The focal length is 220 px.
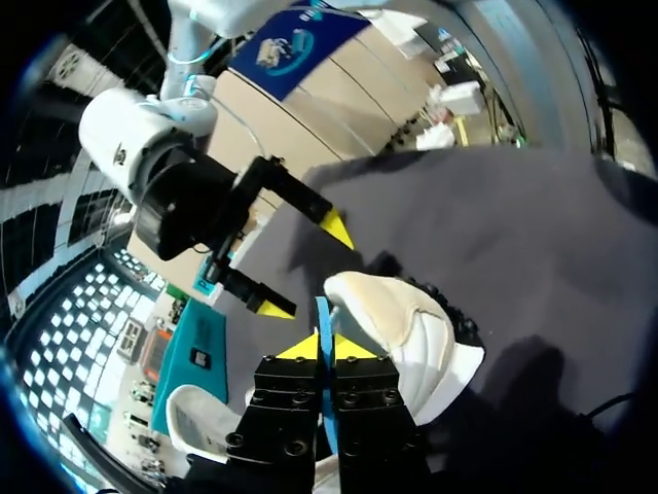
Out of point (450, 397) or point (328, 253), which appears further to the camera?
point (328, 253)

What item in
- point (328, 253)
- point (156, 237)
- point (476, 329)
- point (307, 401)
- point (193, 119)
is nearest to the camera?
point (307, 401)

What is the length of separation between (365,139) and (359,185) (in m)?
1.980

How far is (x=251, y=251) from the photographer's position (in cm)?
86.5

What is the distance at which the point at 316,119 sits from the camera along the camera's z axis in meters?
1.801

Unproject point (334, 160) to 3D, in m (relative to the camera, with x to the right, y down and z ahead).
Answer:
(0.074, -0.923, 2.040)

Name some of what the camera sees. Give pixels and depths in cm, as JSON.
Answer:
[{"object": "shoe", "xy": [401, 320], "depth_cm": 9.7}]

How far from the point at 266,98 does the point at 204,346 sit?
199.8 cm

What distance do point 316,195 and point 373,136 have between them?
7.656ft

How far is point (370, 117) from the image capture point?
1991 millimetres

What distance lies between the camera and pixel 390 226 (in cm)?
29.7

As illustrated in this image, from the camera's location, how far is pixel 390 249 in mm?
273

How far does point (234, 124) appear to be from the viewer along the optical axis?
5.326ft

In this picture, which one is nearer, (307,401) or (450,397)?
(307,401)

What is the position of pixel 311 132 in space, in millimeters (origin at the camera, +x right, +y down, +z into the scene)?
(-155, -1145, 1849)

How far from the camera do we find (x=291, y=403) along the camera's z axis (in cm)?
6.4

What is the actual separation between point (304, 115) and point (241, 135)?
62.3cm

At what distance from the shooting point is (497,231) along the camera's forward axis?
0.537 feet
